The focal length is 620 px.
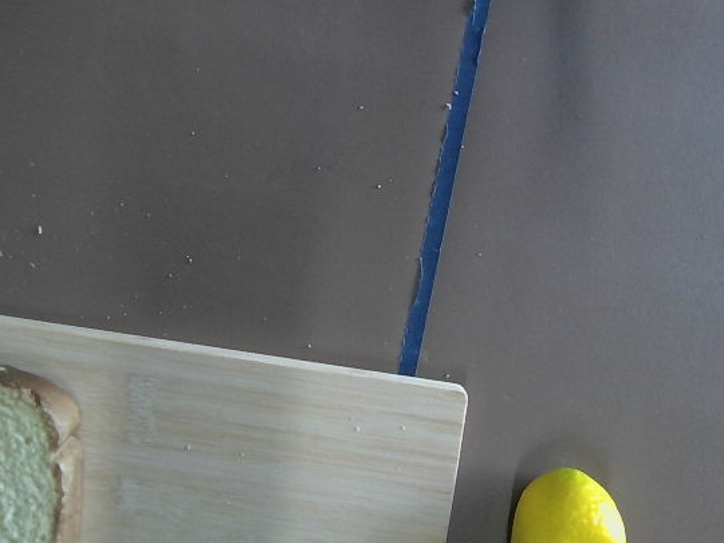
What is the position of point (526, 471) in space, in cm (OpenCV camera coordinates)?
(9.2, 11.2, 34.8)

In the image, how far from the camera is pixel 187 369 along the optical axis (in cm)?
33.7

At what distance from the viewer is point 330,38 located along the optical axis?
0.34 m

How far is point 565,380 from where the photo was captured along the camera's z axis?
0.34 metres

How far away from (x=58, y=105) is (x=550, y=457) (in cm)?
33.7

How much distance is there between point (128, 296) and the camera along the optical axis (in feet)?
1.15

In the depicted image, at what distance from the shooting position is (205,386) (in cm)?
33.8

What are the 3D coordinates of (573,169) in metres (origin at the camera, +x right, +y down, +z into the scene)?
(0.115, -0.056, 0.338)

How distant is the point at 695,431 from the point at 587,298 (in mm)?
96

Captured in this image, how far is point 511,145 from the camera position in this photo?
13.30 inches

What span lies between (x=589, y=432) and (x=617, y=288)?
0.268 ft

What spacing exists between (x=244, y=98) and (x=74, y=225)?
0.12 m

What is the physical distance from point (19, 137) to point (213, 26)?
125mm

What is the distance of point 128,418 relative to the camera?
33.9 centimetres

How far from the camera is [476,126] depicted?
1.108ft

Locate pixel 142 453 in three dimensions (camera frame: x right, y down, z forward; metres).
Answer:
(-0.120, 0.100, 0.341)

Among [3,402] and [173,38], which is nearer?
[3,402]

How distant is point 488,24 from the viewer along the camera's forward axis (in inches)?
13.16

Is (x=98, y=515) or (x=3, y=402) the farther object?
(x=98, y=515)

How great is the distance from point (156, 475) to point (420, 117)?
9.62 inches
